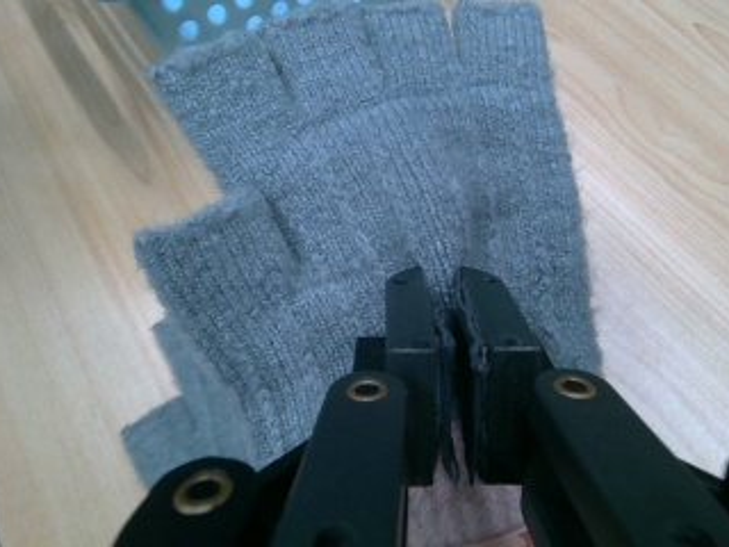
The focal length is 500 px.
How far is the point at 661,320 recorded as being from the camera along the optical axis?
8.00 inches

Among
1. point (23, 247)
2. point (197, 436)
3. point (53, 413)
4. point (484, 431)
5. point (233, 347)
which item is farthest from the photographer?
point (23, 247)

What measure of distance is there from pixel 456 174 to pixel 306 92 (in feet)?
0.12

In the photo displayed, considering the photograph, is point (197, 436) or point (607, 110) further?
point (607, 110)

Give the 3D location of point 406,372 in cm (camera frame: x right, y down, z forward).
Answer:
(0.6, 1.4, 6.8)

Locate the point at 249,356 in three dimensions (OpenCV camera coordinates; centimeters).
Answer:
(-2.1, 1.5, 9.4)

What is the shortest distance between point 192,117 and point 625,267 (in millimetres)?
191

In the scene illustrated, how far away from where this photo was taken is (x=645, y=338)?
202 mm

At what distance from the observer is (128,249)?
0.26 meters

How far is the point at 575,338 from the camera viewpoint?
102mm

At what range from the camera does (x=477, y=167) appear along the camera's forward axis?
0.10 meters

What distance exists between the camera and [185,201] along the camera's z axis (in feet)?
0.87

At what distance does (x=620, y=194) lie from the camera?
22.8 centimetres

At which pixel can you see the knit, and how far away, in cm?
(372, 172), 9.6 cm

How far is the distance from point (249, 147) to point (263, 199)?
0.01 m

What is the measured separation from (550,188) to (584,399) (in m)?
0.06

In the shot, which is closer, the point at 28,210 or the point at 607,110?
the point at 607,110

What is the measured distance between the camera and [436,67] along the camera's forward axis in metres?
0.10
